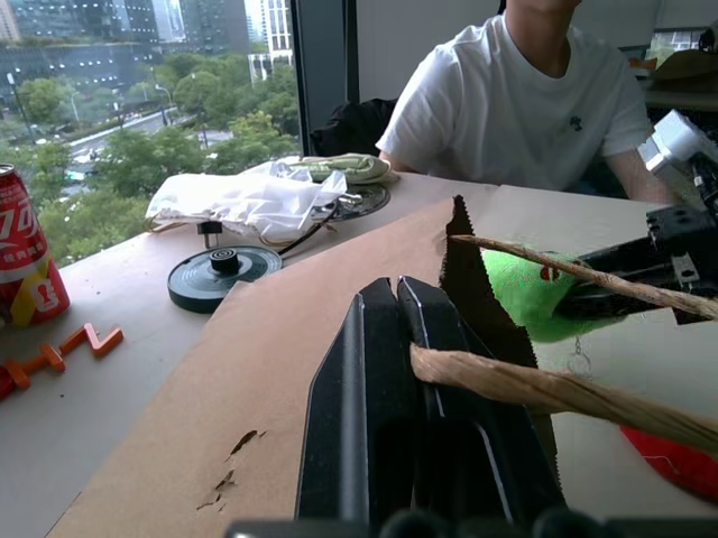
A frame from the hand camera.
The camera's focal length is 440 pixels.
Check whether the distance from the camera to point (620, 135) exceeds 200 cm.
No

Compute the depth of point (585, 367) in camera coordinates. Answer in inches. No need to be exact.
Roughly 13 in from the viewpoint.

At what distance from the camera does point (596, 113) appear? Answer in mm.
Depth: 807 mm.

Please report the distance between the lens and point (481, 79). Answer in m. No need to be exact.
I'd estimate 0.78 m.

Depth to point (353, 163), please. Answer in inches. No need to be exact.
It's roughly 27 in from the lens.

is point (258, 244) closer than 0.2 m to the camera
No

